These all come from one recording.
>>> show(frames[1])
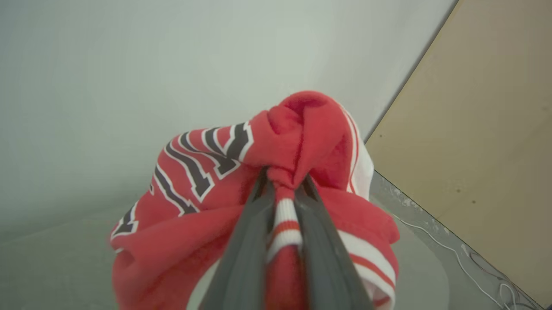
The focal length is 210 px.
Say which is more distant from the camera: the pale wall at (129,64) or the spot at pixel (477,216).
spot at pixel (477,216)
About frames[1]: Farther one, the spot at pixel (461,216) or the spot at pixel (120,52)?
spot at pixel (461,216)
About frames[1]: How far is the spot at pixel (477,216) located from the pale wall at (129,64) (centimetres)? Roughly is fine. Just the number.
133
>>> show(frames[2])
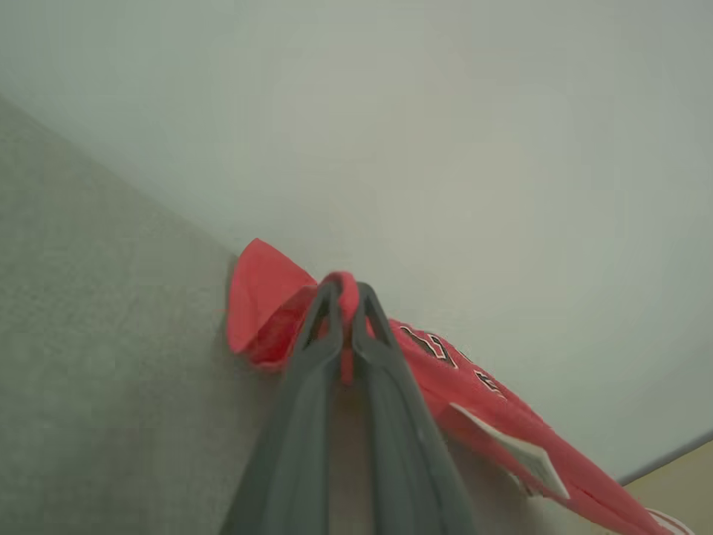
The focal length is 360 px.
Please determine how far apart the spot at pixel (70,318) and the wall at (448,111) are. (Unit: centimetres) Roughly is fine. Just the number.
39
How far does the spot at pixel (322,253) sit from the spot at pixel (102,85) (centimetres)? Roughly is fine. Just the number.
30
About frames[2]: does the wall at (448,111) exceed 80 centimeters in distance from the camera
no
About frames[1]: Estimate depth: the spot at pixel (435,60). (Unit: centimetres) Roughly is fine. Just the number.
88
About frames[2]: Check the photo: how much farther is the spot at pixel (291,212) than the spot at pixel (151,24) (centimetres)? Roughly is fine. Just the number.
12
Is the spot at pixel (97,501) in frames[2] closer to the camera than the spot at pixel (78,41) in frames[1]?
yes
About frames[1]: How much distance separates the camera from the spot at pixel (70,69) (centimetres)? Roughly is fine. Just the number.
31
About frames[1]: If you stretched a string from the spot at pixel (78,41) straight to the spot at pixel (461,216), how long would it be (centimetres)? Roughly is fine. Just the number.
138
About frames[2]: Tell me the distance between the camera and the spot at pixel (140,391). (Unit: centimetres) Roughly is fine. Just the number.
13
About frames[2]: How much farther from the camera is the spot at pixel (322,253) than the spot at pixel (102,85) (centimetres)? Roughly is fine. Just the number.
15
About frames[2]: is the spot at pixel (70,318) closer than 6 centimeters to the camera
no
